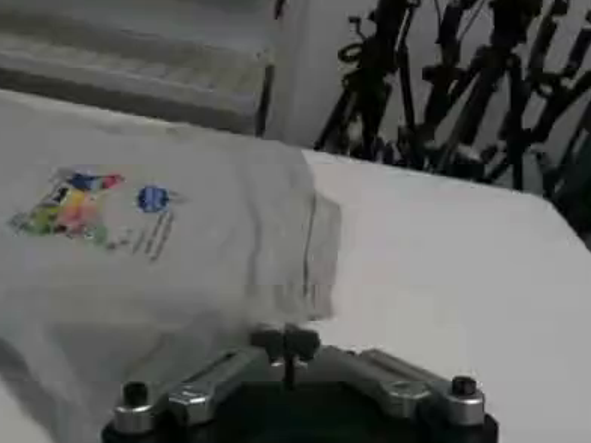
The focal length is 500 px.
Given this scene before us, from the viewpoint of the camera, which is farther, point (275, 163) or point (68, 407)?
point (275, 163)

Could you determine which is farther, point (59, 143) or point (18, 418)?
point (59, 143)

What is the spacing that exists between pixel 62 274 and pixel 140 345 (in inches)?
4.17

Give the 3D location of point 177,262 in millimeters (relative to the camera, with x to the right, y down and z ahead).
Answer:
(-109, 38, 455)

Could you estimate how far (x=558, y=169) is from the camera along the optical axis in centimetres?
126.2

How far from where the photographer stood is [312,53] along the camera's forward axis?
150.0cm

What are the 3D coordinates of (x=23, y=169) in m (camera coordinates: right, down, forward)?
(-0.307, -0.058, 0.547)

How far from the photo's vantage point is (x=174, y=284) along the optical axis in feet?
1.405

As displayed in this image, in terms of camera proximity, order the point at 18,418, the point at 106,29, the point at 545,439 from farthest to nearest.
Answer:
the point at 106,29, the point at 545,439, the point at 18,418

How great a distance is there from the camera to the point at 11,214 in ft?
1.543

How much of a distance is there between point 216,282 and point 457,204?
15.21 inches

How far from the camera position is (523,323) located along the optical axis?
48.2cm

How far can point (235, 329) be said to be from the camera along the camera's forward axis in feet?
1.296

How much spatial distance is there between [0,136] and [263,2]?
0.934m

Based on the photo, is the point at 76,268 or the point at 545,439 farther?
the point at 76,268

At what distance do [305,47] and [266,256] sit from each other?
1.143 metres

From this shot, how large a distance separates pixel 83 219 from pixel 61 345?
0.172m

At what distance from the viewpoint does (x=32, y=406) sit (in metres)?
0.304

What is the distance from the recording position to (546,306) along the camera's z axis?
513 millimetres

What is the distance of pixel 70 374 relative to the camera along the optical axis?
1.074 ft

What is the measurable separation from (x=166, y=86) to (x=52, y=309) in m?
0.825

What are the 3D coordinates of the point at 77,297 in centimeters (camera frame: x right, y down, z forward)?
(-17.5, 6.1, 39.0)

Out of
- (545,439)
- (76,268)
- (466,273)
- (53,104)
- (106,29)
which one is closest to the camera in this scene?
(545,439)
